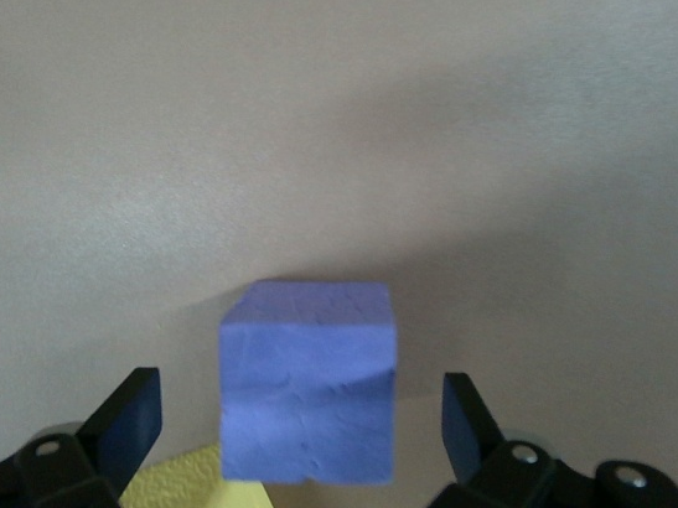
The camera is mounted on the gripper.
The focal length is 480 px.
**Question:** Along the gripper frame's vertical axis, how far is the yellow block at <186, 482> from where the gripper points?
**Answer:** Down by 0.055 metres.

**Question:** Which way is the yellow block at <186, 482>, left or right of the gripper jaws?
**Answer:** Left.

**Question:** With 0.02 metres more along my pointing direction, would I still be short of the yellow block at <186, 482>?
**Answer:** Yes.

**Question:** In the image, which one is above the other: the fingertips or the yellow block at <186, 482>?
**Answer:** The fingertips.

